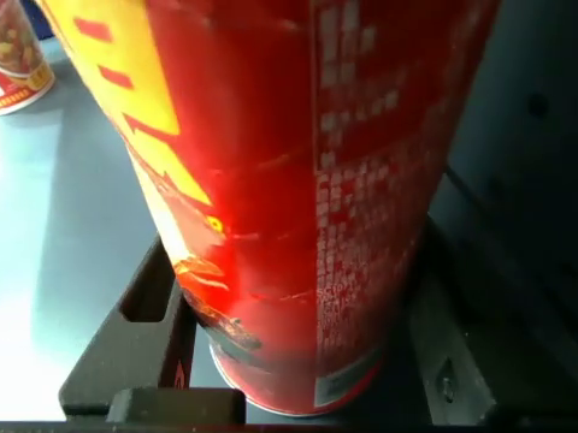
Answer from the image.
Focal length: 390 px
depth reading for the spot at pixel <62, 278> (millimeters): 193
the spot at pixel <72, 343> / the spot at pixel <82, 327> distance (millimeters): 8
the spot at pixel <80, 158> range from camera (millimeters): 249
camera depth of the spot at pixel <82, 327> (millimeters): 175
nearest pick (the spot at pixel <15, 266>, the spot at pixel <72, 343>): spot at pixel <72, 343>
